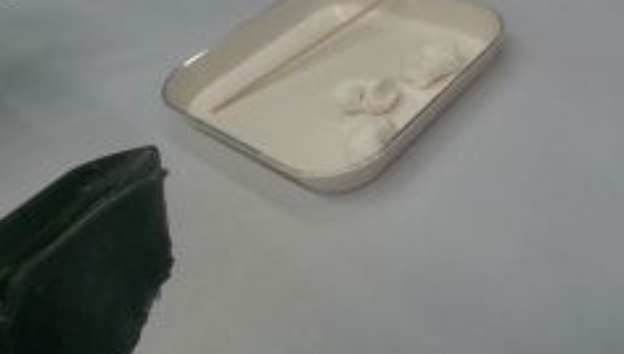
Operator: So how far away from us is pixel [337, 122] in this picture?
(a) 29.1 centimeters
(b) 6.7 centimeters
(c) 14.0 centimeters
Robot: (a) 29.1 centimeters
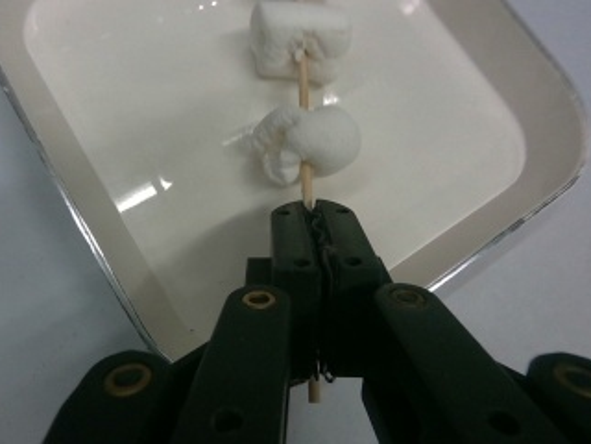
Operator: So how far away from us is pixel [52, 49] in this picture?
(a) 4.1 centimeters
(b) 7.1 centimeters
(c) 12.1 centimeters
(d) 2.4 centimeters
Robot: (c) 12.1 centimeters
